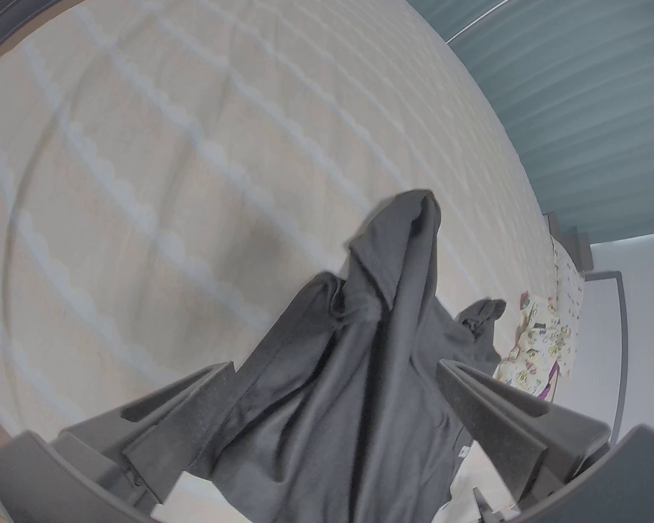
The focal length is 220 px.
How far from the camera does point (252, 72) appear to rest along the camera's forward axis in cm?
18.1

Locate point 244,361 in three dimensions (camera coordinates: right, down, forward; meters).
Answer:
(-0.062, 0.075, 0.153)

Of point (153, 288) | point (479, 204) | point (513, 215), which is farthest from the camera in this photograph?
point (513, 215)

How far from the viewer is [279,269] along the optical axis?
17.7 centimetres

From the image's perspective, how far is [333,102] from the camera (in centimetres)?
22.8

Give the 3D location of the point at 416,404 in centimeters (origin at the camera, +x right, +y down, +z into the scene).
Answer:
(10.7, 17.3, 22.7)

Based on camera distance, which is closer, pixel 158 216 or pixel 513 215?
pixel 158 216

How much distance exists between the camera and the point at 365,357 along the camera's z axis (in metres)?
0.197

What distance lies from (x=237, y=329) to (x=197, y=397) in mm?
92

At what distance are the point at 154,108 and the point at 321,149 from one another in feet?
0.530

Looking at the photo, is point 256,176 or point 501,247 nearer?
point 256,176

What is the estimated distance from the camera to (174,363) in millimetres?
129

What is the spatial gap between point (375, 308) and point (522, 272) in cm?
60.3

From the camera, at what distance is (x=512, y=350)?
0.410 metres

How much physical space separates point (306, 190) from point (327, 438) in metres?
0.227

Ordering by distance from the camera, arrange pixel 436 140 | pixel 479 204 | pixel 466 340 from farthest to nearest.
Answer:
pixel 479 204 → pixel 436 140 → pixel 466 340

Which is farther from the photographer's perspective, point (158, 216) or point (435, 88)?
point (435, 88)

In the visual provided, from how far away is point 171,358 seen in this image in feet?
0.423

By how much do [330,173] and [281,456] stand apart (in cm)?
26.1

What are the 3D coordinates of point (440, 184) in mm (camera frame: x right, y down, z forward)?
(180, -122, 314)

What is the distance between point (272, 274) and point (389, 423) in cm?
19.9

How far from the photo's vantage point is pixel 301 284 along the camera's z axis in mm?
184

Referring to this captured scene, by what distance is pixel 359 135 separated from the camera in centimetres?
24.0
